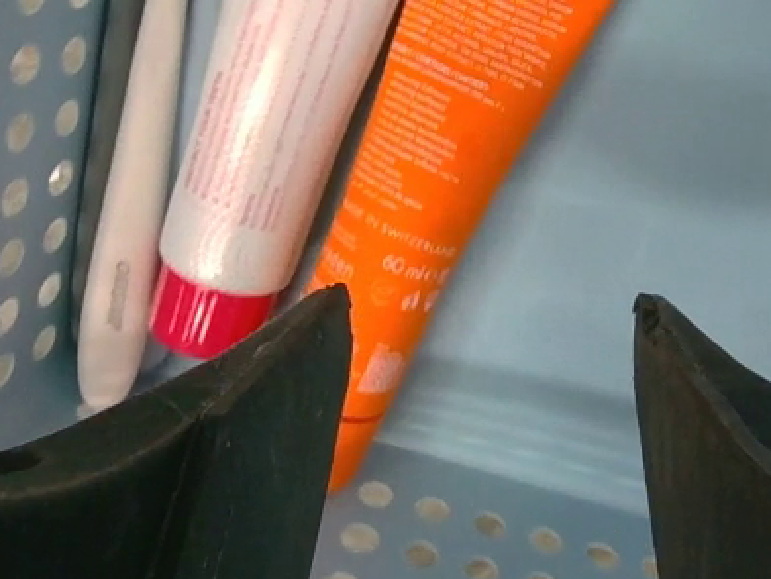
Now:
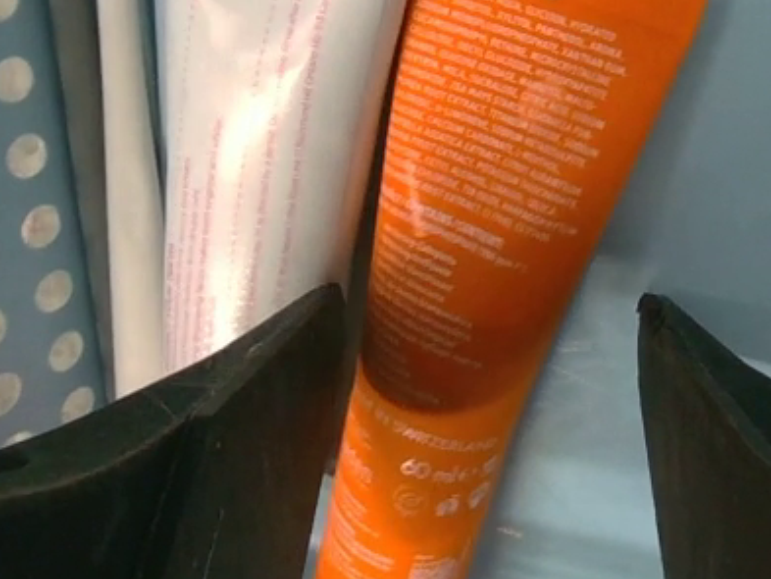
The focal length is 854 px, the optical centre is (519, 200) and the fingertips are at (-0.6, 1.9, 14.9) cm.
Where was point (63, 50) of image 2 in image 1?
out of view
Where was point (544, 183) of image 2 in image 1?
[524, 48]
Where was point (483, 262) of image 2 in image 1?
[472, 100]
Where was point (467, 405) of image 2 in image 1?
[444, 211]
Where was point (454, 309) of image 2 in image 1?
[445, 134]
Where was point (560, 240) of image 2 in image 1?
[530, 90]
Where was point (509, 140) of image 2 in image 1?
[499, 18]
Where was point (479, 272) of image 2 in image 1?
[468, 108]
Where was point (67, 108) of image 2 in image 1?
out of view
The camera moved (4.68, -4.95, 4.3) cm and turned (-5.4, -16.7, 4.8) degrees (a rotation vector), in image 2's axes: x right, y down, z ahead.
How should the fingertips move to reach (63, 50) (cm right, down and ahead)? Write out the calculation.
In image 1: out of view, so can't triangulate
Depth ≈ 15.2 cm
Right of the camera = (x − centre x) × depth / focal length = (63 − 519) × 15.2 / 854 = -8.1 cm
Down from the camera = (y − centre y) × depth / focal length = (50 − 200) × 15.2 / 854 = -2.7 cm
From the fingertips = (right, down, depth) − fingertips = (-8.1, -2.7, 15.2) − (-0.6, 1.9, 14.9) = (-7.5, -4.6, 0.3) cm
If I closed now, would that point be between the fingertips? no
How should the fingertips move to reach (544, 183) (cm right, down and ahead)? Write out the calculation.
In image 1: (524, 48)
Lens distortion: small
Corrected for the turn = (524, 48) rotated by (5.4, 16.7, -4.8) degrees = (766, -57)
Disparity in y = -57 − 183 = -240 px
Pixels from centre = -57 − 200 = -257 px
Depth = (focal length × move down − pixels from centre × move ahead) / disparity = (854 × (-4.95) − (-257) × 4.3) / (-240) = (-4227.3 − (-1105.1)) / (-240) = -3122.2 / (-240) = 13.0 cm
Right of the camera = (x − centre x) × depth / focal length = (544 − 519) × 13.0 / 854 = 0.4 cm
Down from the camera = (y − centre y) × depth / focal length = (183 − 200) × 13.0 / 854 = -0.3 cm
From the fingertips = (right, down, depth) − fingertips = (0.4, -0.3, 13.0) − (-0.6, 1.9, 14.9) = (1.0, -2.2, -1.9) cm
If I closed now, would that point be between the fingertips? no
